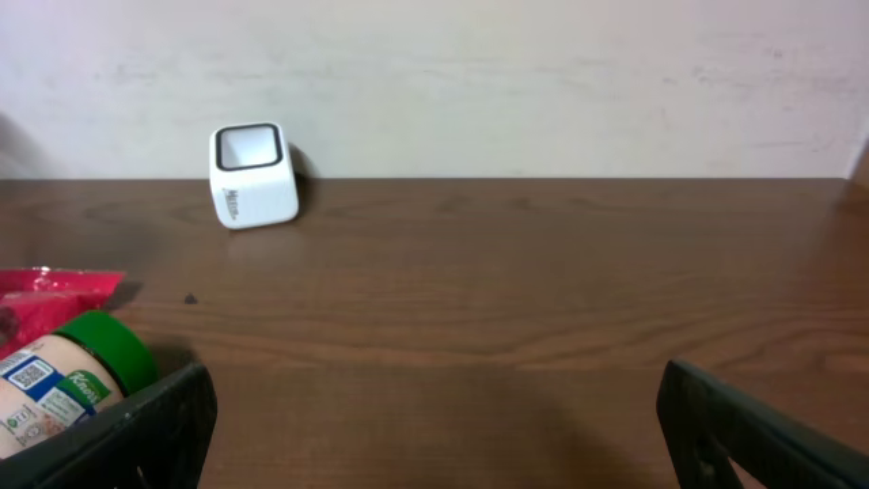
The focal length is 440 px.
end effector tip to the red bag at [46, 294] distance (centimetres)	38.7
